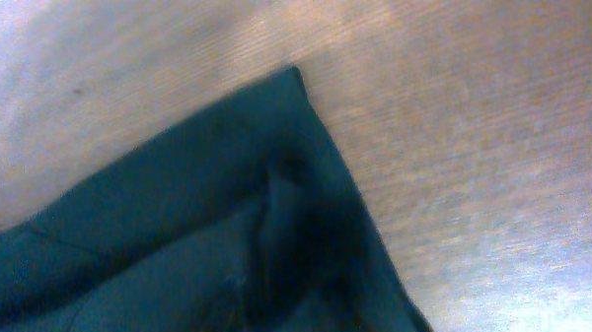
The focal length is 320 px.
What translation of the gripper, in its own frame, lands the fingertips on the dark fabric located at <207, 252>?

It's 0.038m left, 0.036m down and 0.065m forward.

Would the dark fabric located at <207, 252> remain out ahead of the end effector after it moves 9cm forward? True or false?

false

